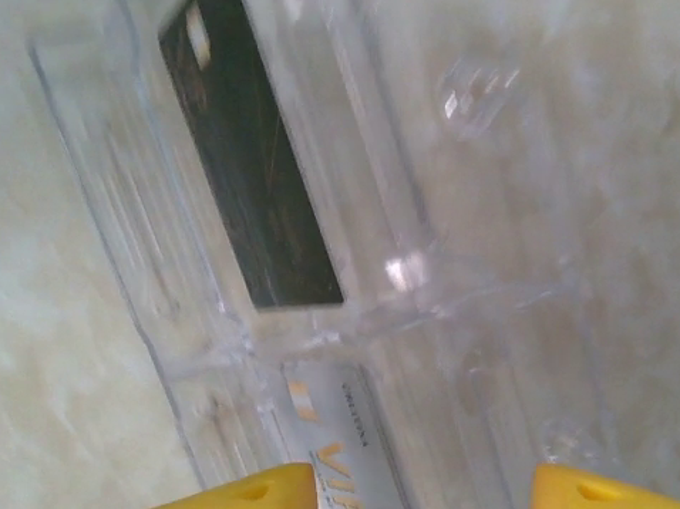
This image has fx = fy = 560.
**Question:** To get the black card at (253, 177) over to the tray at (396, 219), would it have to move closer to the camera or farther from the camera?
**Answer:** Farther.

**Question:** Is the black card at (253, 177) on the right-hand or left-hand side of the tray at (396, 219) in this picture?
**Answer:** Left.

**Question:** Is the gripper to the right of the pale card at (344, 505)?
**Answer:** Yes.

**Question:** Looking from the black card at (253, 177) in the image, is the pale card at (344, 505) up or down?
**Answer:** Down.

